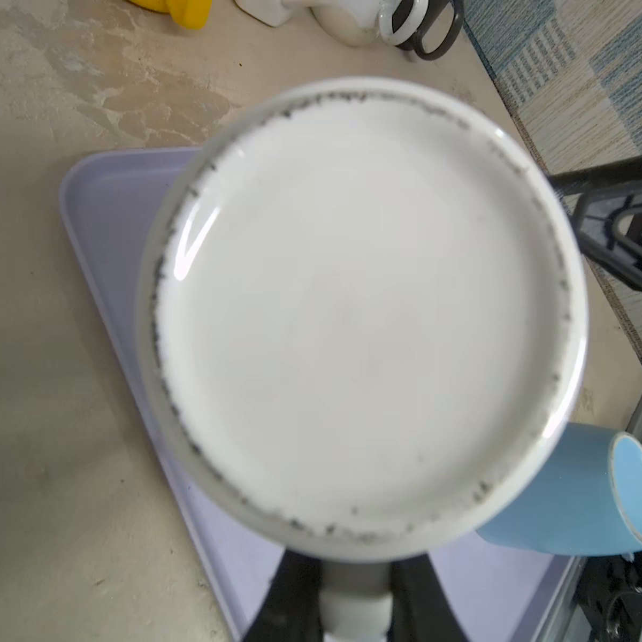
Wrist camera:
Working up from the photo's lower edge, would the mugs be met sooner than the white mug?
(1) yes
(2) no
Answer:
2
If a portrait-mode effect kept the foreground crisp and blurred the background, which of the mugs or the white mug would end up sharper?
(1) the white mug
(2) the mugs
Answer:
1
